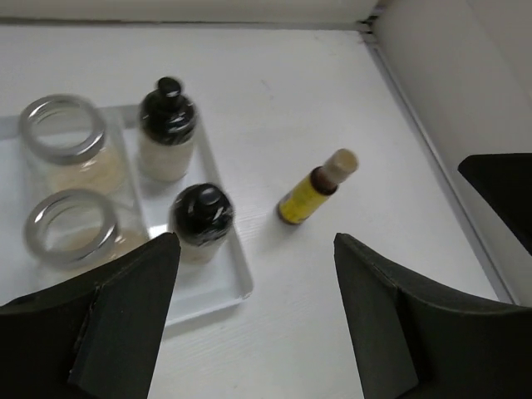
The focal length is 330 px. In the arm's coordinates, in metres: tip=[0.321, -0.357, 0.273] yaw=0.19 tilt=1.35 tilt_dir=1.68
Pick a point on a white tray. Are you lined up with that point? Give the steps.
White tray: at (214, 286)
Going straight down, the gripper lands at: (191, 310)
Error right in the picture ~ 0.025 m
Error up in the picture ~ 0.029 m
Picture right, in the arm's axes = (cos(yaw), sin(yaw)) = (cos(0.19), sin(0.19)) = (0.982, 0.189)
Picture up, in the arm's axes = (-sin(yaw), cos(yaw)) = (-0.189, 0.982)
Move = error right * picture right + error up * picture up = 0.025 * (0.982, 0.189) + 0.029 * (-0.189, 0.982) = (0.019, 0.033) m
Target = tip + move = (0.321, -0.357) + (0.019, 0.033) = (0.340, -0.324) m
Length of the move = sqrt(0.019**2 + 0.033**2) = 0.038 m
Lined up (within 0.02 m)? 0.038 >= 0.02, so no
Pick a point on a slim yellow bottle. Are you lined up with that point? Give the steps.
Slim yellow bottle: at (318, 186)
Going straight down, the gripper lands at: (191, 310)
Error right in the picture ~ 0.114 m
Error up in the picture ~ 0.124 m
Picture right, in the arm's axes = (cos(yaw), sin(yaw)) = (cos(0.19), sin(0.19)) = (0.982, 0.189)
Picture up, in the arm's axes = (-sin(yaw), cos(yaw)) = (-0.189, 0.982)
Move = error right * picture right + error up * picture up = 0.114 * (0.982, 0.189) + 0.124 * (-0.189, 0.982) = (0.089, 0.143) m
Target = tip + move = (0.321, -0.357) + (0.089, 0.143) = (0.410, -0.214) m
Length of the move = sqrt(0.089**2 + 0.143**2) = 0.168 m
Lined up (within 0.02 m)? 0.168 >= 0.02, so no
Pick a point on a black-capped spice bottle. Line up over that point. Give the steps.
Black-capped spice bottle: at (169, 114)
Going straight down, the gripper lands at: (191, 310)
Error right in the picture ~ -0.052 m
Error up in the picture ~ 0.168 m
Picture right, in the arm's axes = (cos(yaw), sin(yaw)) = (cos(0.19), sin(0.19)) = (0.982, 0.189)
Picture up, in the arm's axes = (-sin(yaw), cos(yaw)) = (-0.189, 0.982)
Move = error right * picture right + error up * picture up = -0.052 * (0.982, 0.189) + 0.168 * (-0.189, 0.982) = (-0.083, 0.155) m
Target = tip + move = (0.321, -0.357) + (-0.083, 0.155) = (0.238, -0.202) m
Length of the move = sqrt((-0.083)**2 + 0.155**2) = 0.176 m
Already lined up (within 0.02 m)? 0.176 >= 0.02, so no
